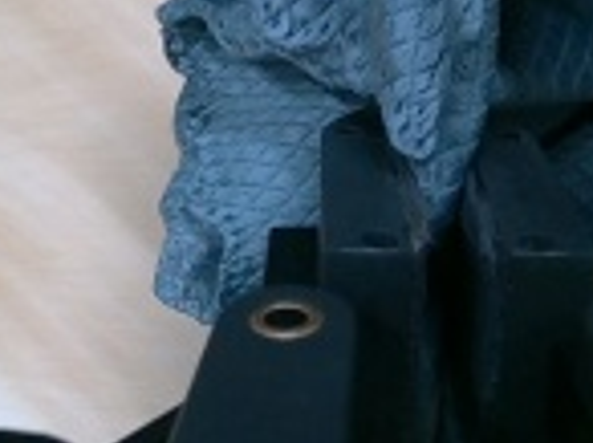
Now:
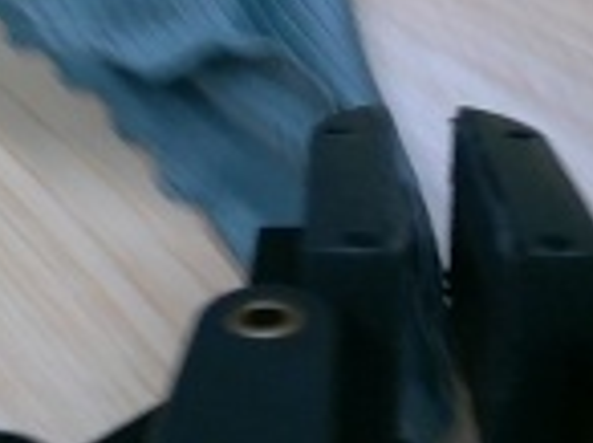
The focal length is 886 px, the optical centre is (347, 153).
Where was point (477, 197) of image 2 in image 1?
on the gripper
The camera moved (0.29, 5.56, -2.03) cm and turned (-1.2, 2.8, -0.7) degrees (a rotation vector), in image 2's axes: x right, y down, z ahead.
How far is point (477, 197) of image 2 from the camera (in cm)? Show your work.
Same point in image 1: it moves with the camera, so can't triangulate
Depth ≈ 8.8 cm
